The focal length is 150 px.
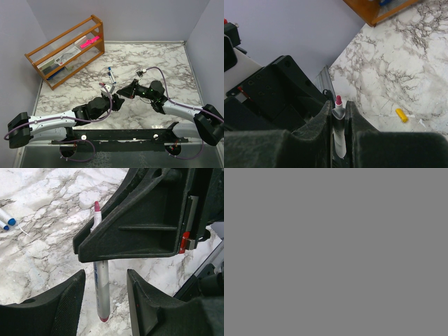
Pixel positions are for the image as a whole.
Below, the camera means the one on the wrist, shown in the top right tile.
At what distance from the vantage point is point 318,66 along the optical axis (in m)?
0.757

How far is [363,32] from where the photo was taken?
0.610 metres

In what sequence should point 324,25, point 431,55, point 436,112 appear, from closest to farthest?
point 436,112 < point 431,55 < point 324,25

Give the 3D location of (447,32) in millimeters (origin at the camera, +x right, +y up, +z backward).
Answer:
(239, 110, -303)

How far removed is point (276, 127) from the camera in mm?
165

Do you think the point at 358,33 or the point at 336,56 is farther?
the point at 336,56

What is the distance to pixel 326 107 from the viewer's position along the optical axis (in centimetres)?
12.1

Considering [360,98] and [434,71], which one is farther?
[360,98]

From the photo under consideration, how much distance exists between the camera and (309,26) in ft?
2.112

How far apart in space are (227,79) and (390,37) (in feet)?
1.401

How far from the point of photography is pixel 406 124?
0.945ft

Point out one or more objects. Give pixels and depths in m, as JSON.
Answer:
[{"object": "yellow cap", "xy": [401, 115], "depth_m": 0.295}]

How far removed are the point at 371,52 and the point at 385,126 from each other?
0.863 feet

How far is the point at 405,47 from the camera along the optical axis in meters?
0.384

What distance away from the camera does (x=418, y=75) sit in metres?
0.316

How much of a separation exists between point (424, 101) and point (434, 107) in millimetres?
23

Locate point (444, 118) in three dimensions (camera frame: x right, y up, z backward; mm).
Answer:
(182, -57, -239)

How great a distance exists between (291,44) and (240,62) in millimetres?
538
